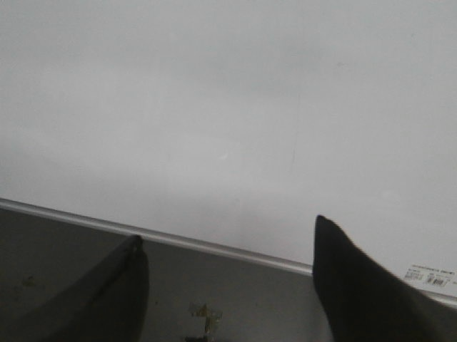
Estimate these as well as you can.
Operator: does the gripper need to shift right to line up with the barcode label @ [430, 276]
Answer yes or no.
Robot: yes
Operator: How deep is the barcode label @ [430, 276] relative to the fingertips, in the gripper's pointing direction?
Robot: About 0.23 meters.
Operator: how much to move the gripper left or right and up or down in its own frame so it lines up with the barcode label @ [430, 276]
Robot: 0.23 meters to the right, then 0.19 meters down.
